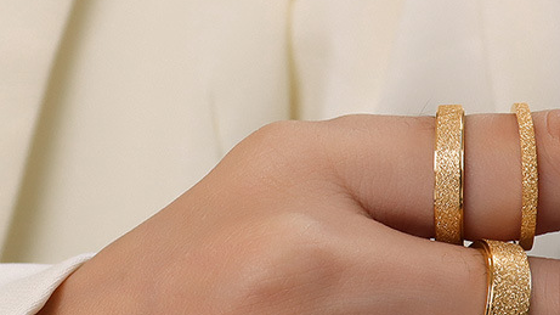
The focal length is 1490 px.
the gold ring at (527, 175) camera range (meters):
0.202
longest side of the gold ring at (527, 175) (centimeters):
1.9
